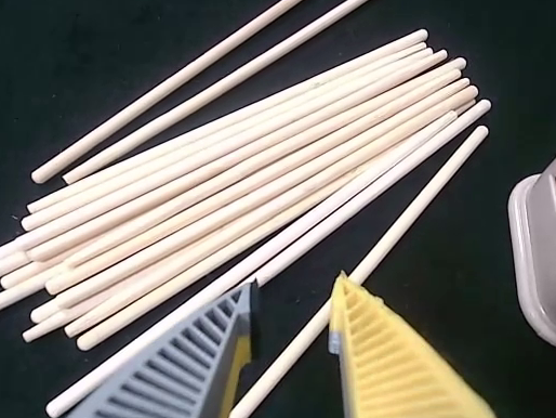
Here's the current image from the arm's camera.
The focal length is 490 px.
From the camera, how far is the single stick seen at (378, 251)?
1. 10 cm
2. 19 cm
2. 19 cm

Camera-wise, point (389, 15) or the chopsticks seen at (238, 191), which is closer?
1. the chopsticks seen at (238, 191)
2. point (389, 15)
1. the chopsticks seen at (238, 191)

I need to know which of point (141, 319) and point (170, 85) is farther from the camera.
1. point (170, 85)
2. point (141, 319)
1. point (170, 85)

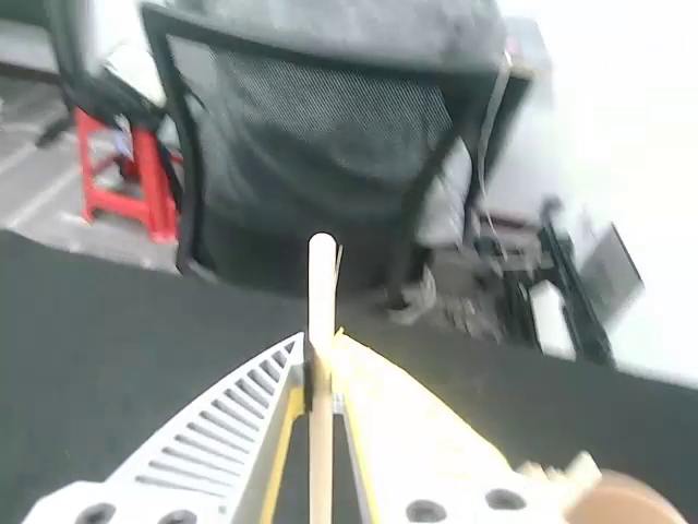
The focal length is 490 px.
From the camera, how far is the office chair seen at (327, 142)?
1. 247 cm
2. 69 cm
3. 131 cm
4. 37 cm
2. 69 cm

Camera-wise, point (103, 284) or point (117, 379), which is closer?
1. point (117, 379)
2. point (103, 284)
1. point (117, 379)

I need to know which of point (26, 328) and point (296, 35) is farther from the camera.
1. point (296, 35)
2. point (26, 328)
1. point (296, 35)

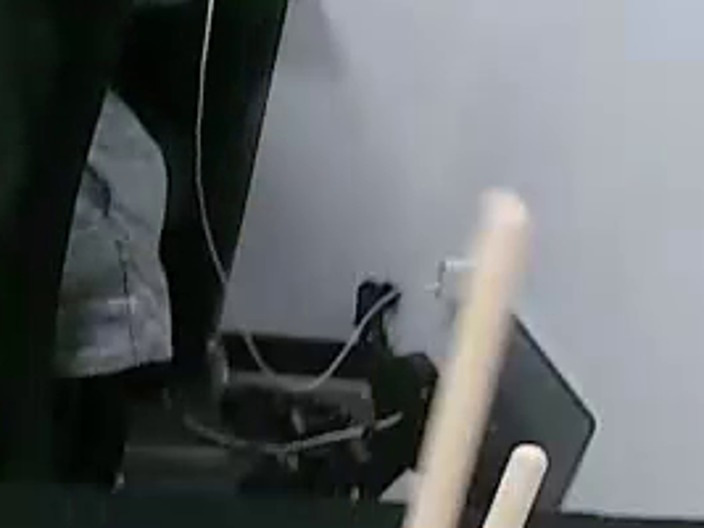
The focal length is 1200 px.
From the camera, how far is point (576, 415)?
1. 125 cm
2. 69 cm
1. 125 cm

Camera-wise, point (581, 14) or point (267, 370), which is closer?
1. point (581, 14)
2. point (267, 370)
1. point (581, 14)

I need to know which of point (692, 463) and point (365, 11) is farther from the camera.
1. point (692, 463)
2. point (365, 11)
2. point (365, 11)

